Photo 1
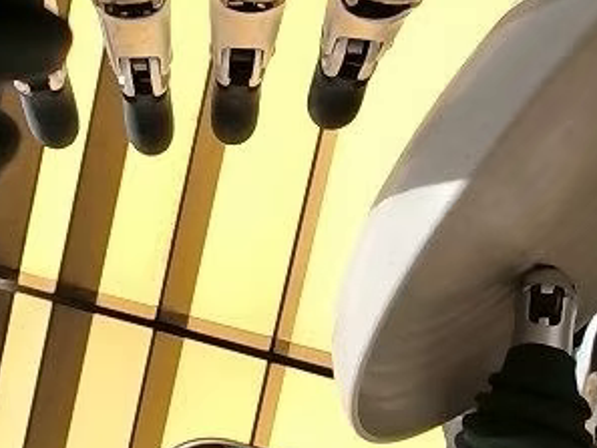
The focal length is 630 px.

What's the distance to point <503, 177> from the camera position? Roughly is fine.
Roughly 251 mm from the viewpoint.
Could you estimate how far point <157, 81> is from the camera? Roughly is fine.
I'd estimate 159 mm.
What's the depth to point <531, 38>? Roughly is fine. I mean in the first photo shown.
Somewhere near 175 mm.
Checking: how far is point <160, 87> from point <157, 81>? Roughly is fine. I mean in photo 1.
roughly 3 mm
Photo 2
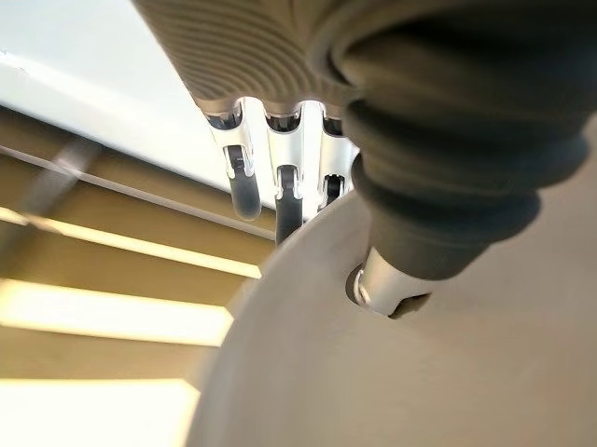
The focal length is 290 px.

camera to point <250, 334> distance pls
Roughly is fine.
Somewhere near 113 mm.
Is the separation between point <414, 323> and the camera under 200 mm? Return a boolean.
True
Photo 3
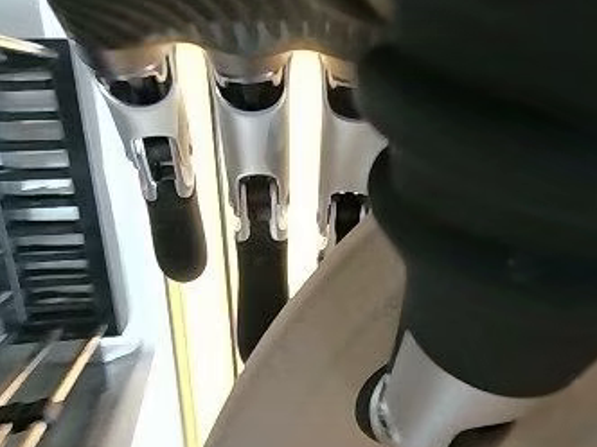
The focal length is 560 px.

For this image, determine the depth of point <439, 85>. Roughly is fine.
55 mm, roughly.
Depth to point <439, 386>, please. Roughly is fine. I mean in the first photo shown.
Looks like 262 mm.
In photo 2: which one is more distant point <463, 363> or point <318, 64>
Point <463, 363> lies farther out.
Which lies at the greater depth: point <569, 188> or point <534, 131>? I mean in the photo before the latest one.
That would be point <569, 188>.
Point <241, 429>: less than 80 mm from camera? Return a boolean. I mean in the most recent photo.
False
